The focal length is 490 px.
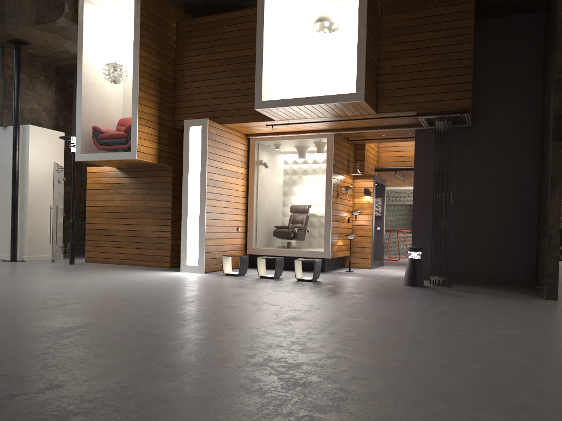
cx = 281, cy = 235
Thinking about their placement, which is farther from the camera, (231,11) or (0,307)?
(231,11)

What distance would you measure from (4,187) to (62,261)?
232cm

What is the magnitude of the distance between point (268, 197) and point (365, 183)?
7.87 feet

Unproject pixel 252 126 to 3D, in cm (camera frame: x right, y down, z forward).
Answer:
(-59, -227, 1018)

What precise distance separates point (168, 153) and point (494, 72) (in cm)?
672

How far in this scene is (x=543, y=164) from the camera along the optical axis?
27.3 feet

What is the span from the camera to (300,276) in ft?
29.5

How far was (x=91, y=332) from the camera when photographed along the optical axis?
4224 mm

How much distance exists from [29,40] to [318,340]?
35.1ft

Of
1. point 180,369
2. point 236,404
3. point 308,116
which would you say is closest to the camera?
point 236,404

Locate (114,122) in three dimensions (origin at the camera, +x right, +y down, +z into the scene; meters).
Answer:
(-3.74, -2.53, 10.96)

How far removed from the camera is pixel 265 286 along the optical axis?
7858 mm

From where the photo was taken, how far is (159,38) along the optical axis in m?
10.0

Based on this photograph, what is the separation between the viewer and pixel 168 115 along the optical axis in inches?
408

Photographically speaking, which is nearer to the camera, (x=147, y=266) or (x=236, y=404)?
(x=236, y=404)

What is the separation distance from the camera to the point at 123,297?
6.23 metres

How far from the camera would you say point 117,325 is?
455 cm

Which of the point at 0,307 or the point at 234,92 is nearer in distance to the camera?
the point at 0,307

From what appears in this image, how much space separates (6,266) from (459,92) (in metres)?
9.42

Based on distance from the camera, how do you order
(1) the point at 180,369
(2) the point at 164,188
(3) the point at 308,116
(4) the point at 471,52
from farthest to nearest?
1. (2) the point at 164,188
2. (3) the point at 308,116
3. (4) the point at 471,52
4. (1) the point at 180,369

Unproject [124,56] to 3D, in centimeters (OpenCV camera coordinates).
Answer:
(-357, -409, 1112)

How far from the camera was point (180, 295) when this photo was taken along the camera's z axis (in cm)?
661

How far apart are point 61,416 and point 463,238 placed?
855 centimetres
